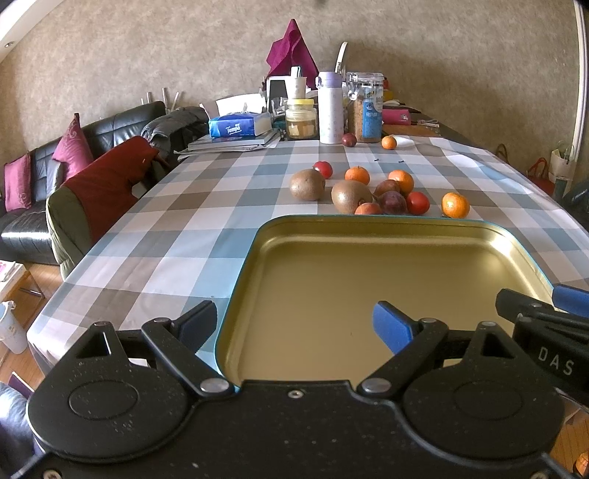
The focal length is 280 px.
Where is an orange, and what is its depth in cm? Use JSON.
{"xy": [359, 173], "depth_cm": 44.3}
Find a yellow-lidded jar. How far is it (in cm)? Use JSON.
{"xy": [301, 114], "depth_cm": 70.8}
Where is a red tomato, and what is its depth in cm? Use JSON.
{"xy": [418, 203], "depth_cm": 36.0}
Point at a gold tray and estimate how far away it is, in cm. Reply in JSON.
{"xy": [313, 276], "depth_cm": 28.2}
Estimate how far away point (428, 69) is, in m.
1.438
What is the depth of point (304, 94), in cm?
76.7
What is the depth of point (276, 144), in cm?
72.2
